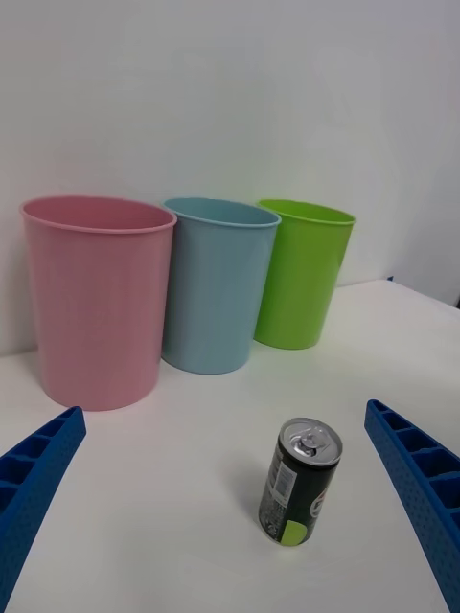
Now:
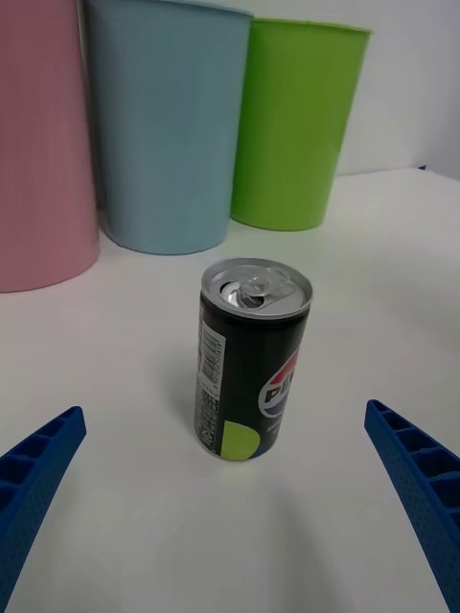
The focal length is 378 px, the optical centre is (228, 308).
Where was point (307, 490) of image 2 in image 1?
[337, 566]
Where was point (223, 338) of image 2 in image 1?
[295, 473]
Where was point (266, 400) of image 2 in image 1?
[315, 508]
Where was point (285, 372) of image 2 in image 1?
[326, 491]
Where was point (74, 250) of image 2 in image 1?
[149, 377]
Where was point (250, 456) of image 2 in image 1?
[299, 542]
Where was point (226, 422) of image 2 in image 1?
[288, 521]
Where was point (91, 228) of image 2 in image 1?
[158, 358]
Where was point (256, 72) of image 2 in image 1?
[277, 244]
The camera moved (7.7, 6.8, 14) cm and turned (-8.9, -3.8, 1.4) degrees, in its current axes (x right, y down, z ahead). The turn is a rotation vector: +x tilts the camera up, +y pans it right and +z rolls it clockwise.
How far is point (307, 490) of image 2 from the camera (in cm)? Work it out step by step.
Match in image 1: (337, 566)
Lens distortion: small
Corrected for the turn = (337, 566) rotated by (8.9, 3.8, -1.4) degrees = (359, 489)
Disparity in x = 359 − 307 = 52 px
Pixels from centre = 359 − 228 = 131 px
Depth = (focal length × move right − pixels from centre × move ahead) / disparity = (378 × 7.7 − 131 × 14) / 52 = (2910.6 − 1834) / 52 = 1076.6 / 52 = 20.7 cm
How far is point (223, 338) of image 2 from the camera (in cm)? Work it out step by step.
Match in image 1: (295, 473)
Lens distortion: small
Corrected for the turn = (295, 473) rotated by (8.9, 3.8, -1.4) degrees = (320, 407)
Disparity in x = 320 − 223 = 97 px
Pixels from centre = 320 − 228 = 92 px
Depth = (focal length × move right − pixels from centre × move ahead) / disparity = (378 × 7.7 − 92 × 14) / 97 = (2910.6 − 1288) / 97 = 1622.6 / 97 = 16.7 cm
